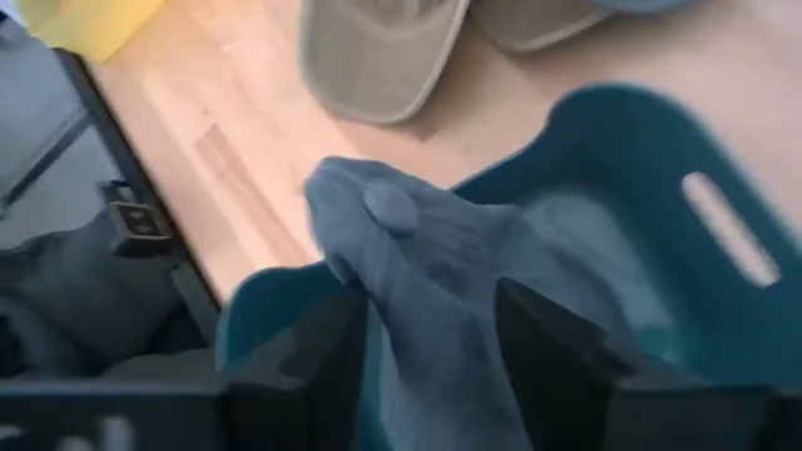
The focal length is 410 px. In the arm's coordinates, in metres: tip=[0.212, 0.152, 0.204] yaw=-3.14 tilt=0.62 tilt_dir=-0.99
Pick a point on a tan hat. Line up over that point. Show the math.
Tan hat: at (377, 43)
Going straight down, the gripper lands at: (515, 288)
Gap right in the image ≈ -0.108 m
Gap up in the image ≈ 0.212 m
Image right, in the arm's axes = (cos(yaw), sin(yaw)) = (cos(-3.14), sin(-3.14)) = (-1.000, -0.002)
Image up, in the arm's axes = (-sin(yaw), cos(yaw)) = (0.002, -1.000)
Move = gap right × image right + gap up × image up = -0.108 × (-1.000, -0.002) + 0.212 × (0.002, -1.000) = (0.108, -0.212) m
Goal = tip + move = (0.212, 0.152) + (0.108, -0.212) = (0.320, -0.060) m
Length of the move = √(0.108² + (-0.212)²) = 0.238 m
Lined up already (within 0.02 m)? 0.238 ≥ 0.02, so no
